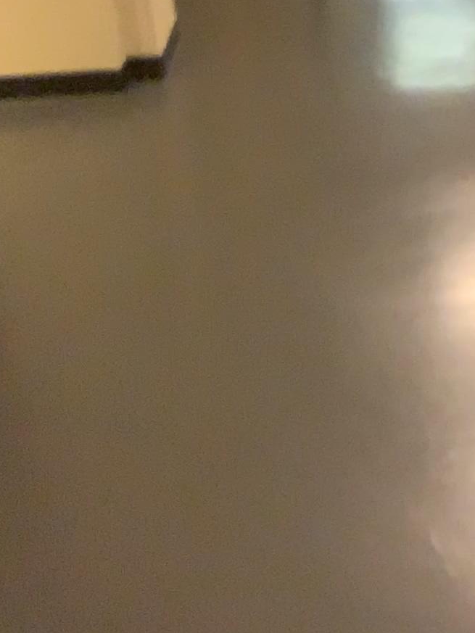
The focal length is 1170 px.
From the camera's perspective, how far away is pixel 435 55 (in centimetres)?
435

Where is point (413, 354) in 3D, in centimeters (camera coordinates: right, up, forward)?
(39, -8, 257)

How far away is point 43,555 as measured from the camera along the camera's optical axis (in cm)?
214

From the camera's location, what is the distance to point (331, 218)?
3212 millimetres

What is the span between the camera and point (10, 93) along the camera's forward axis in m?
4.40

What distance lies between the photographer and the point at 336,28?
4.71 meters

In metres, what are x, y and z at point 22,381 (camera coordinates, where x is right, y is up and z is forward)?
(-0.47, -0.14, 2.65)

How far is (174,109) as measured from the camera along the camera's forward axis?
162 inches

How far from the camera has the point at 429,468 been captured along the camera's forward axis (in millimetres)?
2223

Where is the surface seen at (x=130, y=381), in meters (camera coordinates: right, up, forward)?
(-0.23, -0.14, 2.60)

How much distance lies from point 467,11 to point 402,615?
11.1 feet

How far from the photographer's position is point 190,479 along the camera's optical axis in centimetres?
228

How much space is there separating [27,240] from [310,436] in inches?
49.2

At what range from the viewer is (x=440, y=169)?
343 centimetres
